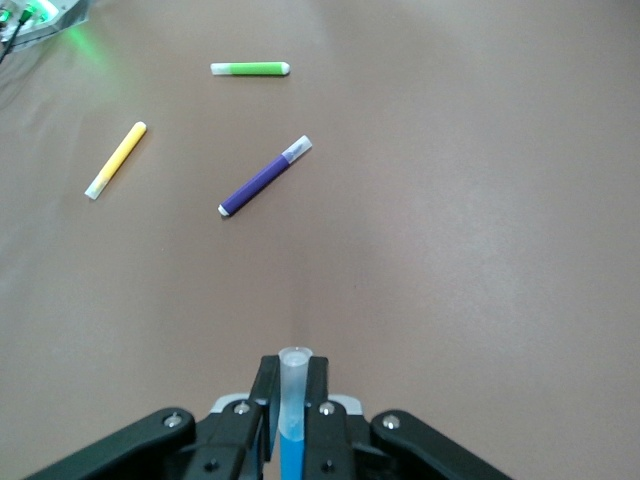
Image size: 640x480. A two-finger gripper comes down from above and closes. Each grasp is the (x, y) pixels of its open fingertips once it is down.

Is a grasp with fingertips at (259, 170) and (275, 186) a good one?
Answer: Yes

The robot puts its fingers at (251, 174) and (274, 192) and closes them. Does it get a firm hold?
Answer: Yes

